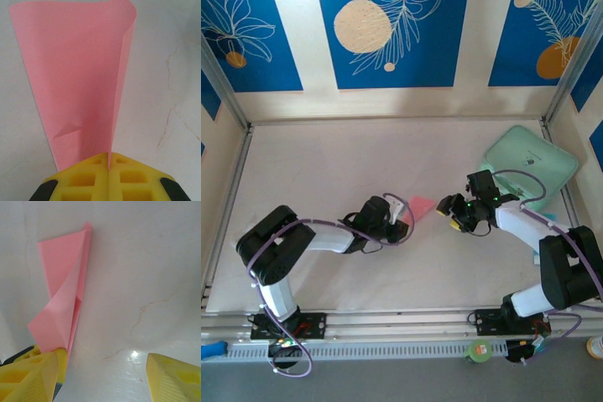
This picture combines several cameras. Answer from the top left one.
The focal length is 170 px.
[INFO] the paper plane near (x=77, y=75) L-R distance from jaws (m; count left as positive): 0.023
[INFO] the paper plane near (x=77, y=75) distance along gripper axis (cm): 4.9
